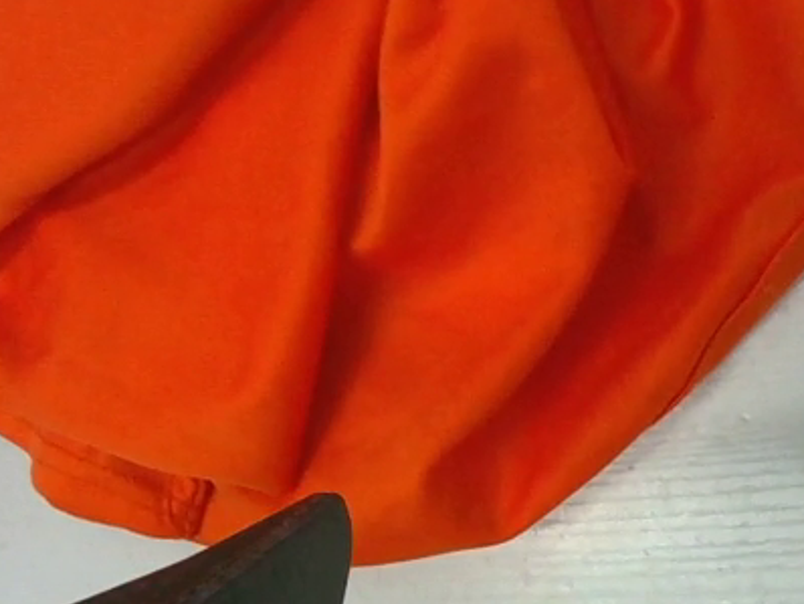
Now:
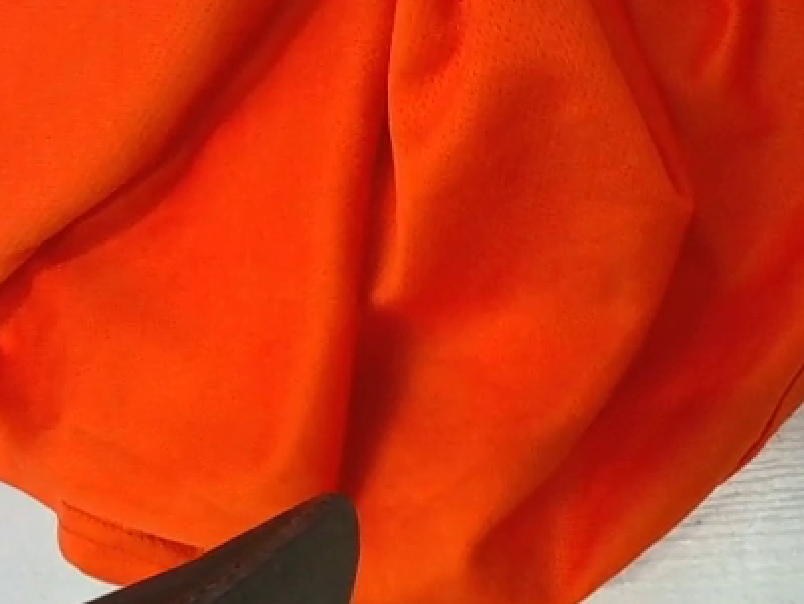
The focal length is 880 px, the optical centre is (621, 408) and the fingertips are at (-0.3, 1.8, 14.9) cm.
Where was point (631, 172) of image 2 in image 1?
[583, 139]
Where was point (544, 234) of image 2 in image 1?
[507, 192]
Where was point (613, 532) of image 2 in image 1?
[553, 468]
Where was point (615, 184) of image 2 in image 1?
[569, 149]
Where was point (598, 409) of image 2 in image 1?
[544, 352]
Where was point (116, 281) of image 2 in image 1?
[115, 228]
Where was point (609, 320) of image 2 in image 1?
[559, 268]
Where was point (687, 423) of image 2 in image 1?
[621, 371]
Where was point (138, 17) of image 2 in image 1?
out of view
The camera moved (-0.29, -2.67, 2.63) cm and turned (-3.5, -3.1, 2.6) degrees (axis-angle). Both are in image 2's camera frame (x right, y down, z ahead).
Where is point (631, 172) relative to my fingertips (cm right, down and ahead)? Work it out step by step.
Match in image 1: (583, 139)
Lens distortion: small
With the camera's turn undone = (583, 139) rotated by (3.5, 3.1, -2.6) degrees = (617, 80)
Shift in y = 80 - 172 = -92 px
Pixels from centre = 80 - 408 = -328 px
Depth = (focal length * move down - pixels from centre * move ahead) / shift = (880 * (-2.67) - (-328) * 2.63) / (-92) = (-2349.6 - (-862.64)) / (-92) = -1486.96 / (-92) = 16.2 cm
Right of the camera = (x - centre x) * depth / focal length = (631 - 621) * 16.2 / 880 = 0.2 cm
Down from the camera = (y - centre y) * depth / focal length = (172 - 408) * 16.2 / 880 = -4.3 cm
Offset = (right, down, depth) - fingertips = (0.2, -4.3, 16.2) - (-0.3, 1.8, 14.9) = (0.5, -6.1, 1.3) cm
If I closed now, would that point be between the fingertips? no
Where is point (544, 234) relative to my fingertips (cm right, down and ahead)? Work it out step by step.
Match in image 1: (507, 192)
Lens distortion: small
With the camera's turn undone = (507, 192) rotated by (3.5, 3.1, -2.6) degrees = (543, 140)
Shift in y = 140 - 234 = -94 px
Pixels from centre = 140 - 408 = -268 px
Depth = (focal length * move down - pixels from centre * move ahead) / shift = (880 * (-2.67) - (-268) * 2.63) / (-94) = (-2349.6 - (-704.84)) / (-94) = -1644.76 / (-94) = 17.5 cm
Right of the camera = (x - centre x) * depth / focal length = (544 - 621) * 17.5 / 880 = -1.5 cm
Down from the camera = (y - centre y) * depth / focal length = (234 - 408) * 17.5 / 880 = -3.5 cm
Offset = (right, down, depth) - fingertips = (-1.5, -3.5, 17.5) - (-0.3, 1.8, 14.9) = (-1.2, -5.3, 2.6) cm
If I closed now, would that point be between the fingertips? no
